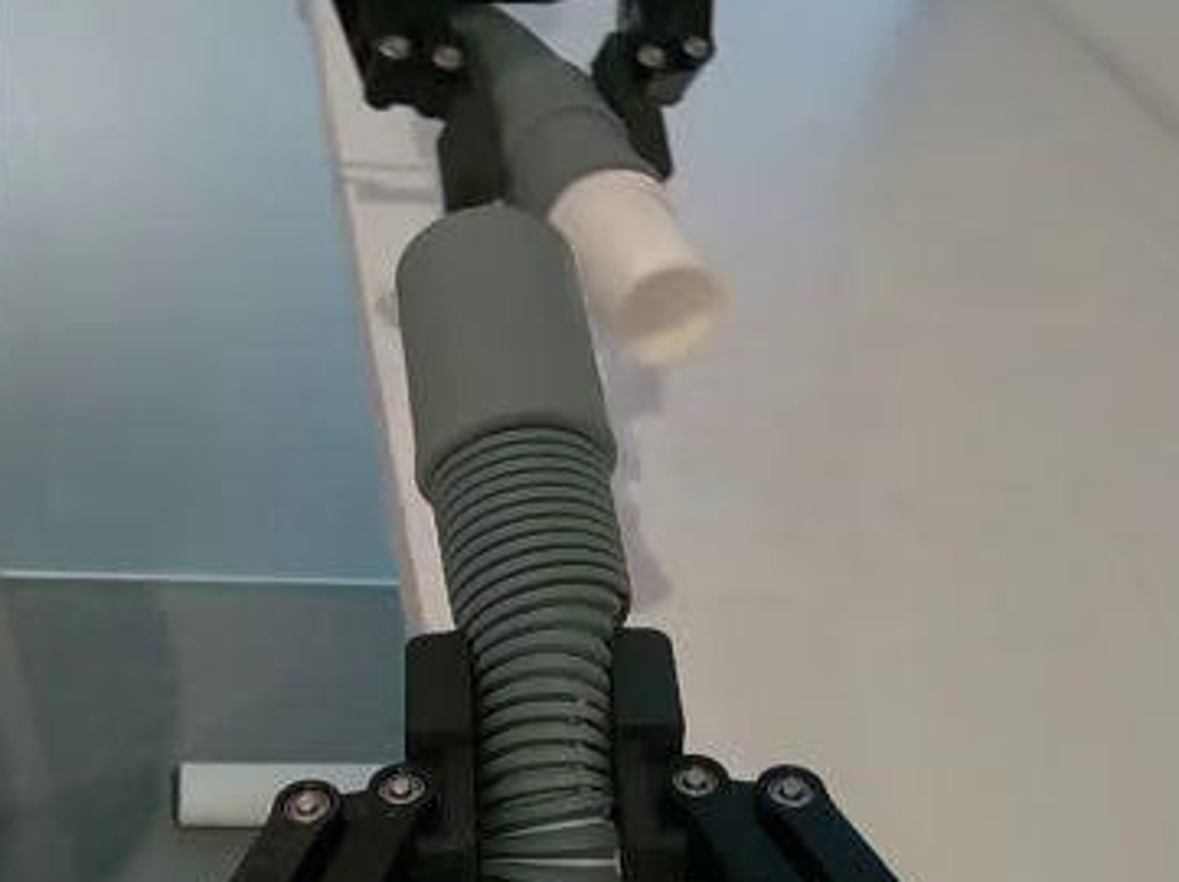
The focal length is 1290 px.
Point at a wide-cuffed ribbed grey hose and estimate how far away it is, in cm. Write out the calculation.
Position in the image: (507, 409)
Edge pixels: (450, 580), (622, 560)
Apparent span = √((622 - 450)² + (580 - 560)²) = 173 px
Real span ≈ 2.4 cm
Distance = focal length × real span / apparent span = 1290 × 2.4 / 173 = 17.9 cm
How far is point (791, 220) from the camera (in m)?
0.542
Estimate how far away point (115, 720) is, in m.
1.210
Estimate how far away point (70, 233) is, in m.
1.022
